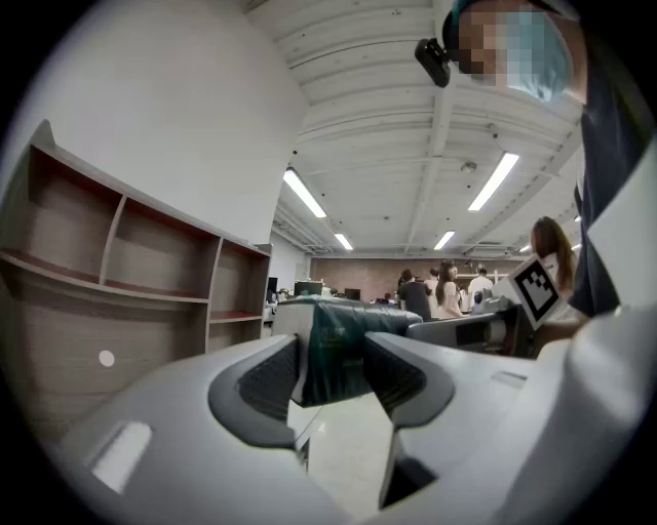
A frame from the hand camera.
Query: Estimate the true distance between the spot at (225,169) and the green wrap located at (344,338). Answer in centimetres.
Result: Around 78.7 cm.
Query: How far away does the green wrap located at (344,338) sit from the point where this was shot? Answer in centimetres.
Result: Around 9.2 cm.
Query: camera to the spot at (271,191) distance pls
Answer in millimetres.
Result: Around 843 mm.
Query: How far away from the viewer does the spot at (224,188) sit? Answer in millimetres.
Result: Around 553 mm.
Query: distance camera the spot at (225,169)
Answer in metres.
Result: Around 0.542 m.
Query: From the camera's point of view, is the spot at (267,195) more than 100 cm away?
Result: No.
